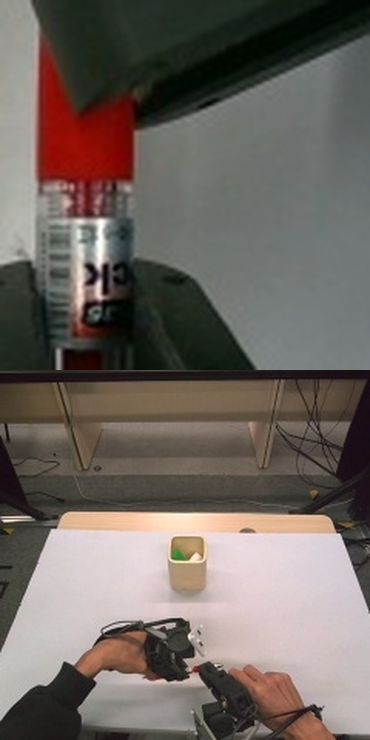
At what distance from the camera does pixel (x=199, y=12) appear in cm?
7.6 cm.
Please tell me the depth of pixel (x=5, y=100) as seen from the camera. [cm]
14.9 cm.
I'd like the distance from the camera to pixel (x=272, y=326). [cm]
15.7 cm.
Is the gap between the camera and pixel (x=230, y=111) smaller than 9.1 cm?
No.
Would you say pixel (x=252, y=332) lies more than 6.3 cm from where the camera is?
Yes.
